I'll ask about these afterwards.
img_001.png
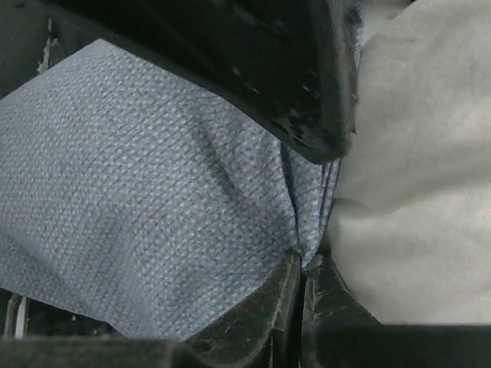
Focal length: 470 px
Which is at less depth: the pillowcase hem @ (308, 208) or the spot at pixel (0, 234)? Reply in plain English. The closer one is the pillowcase hem @ (308, 208).
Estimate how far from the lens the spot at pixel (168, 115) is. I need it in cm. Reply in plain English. 15.6 cm.
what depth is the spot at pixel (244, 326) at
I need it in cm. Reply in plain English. Roughly 8.6 cm from the viewpoint.
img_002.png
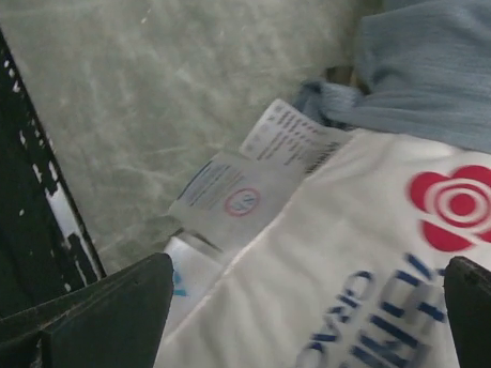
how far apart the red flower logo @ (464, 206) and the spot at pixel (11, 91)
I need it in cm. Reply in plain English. I get 27.3 cm.
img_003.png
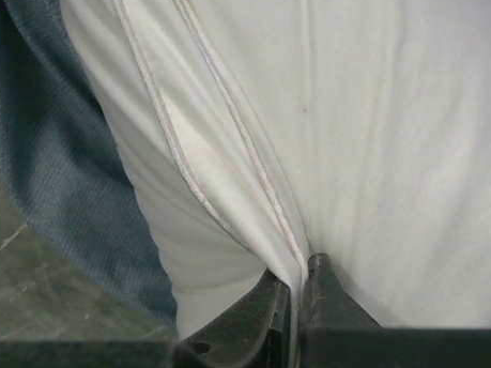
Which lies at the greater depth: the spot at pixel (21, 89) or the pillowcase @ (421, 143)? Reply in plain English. The spot at pixel (21, 89) is further.
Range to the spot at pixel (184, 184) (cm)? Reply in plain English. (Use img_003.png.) Approximately 15.3 cm.
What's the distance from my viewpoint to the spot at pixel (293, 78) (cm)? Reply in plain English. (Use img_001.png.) 9.0 cm from the camera.
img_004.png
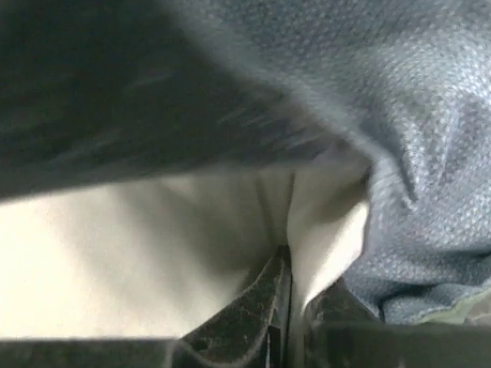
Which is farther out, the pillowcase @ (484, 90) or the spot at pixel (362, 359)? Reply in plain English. Farther: the pillowcase @ (484, 90)
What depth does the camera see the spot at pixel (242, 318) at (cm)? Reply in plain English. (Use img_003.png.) It's 9.1 cm away.
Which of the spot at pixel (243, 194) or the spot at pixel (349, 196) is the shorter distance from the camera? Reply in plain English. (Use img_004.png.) The spot at pixel (349, 196) is nearer.
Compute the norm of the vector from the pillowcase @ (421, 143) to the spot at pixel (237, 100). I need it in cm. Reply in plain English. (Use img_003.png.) Estimated: 5.5 cm.
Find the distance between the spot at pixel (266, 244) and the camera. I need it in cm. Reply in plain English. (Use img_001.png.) I'd say 14.0 cm.
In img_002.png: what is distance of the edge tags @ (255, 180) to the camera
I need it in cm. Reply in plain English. 25.0 cm or so.
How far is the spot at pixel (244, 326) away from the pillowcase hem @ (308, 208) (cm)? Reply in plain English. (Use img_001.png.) About 5.4 cm apart.
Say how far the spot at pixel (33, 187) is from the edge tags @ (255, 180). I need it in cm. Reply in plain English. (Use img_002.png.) I'd say 14.9 cm.
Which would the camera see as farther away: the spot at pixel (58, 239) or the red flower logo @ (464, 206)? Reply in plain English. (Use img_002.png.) The spot at pixel (58, 239) is more distant.
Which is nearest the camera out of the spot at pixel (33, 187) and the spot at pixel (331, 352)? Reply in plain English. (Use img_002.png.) The spot at pixel (331, 352) sits closer.
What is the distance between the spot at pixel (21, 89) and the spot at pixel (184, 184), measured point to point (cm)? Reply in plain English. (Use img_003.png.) Just about 16.4 cm.
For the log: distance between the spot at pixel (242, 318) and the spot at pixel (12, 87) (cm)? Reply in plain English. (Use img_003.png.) roughly 22.9 cm
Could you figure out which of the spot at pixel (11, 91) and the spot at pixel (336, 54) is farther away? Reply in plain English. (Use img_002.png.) Looks like the spot at pixel (336, 54).
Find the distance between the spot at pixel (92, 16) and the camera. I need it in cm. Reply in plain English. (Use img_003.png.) Its depth is about 15.2 cm.
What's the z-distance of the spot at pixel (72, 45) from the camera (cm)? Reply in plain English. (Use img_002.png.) 32.0 cm or so.
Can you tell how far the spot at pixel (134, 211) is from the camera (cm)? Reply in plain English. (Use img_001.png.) Roughly 15.7 cm.
